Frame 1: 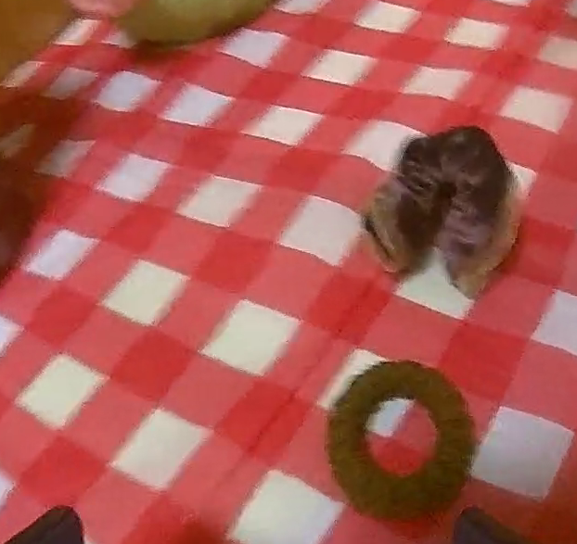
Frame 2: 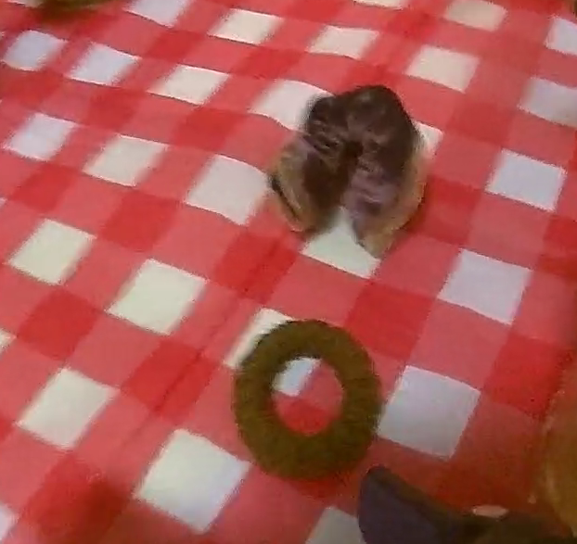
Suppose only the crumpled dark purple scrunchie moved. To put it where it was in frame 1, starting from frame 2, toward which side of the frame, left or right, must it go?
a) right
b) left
a)
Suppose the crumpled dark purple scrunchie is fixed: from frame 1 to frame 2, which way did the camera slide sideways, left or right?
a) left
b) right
b)
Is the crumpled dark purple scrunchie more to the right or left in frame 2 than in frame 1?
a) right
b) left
b)
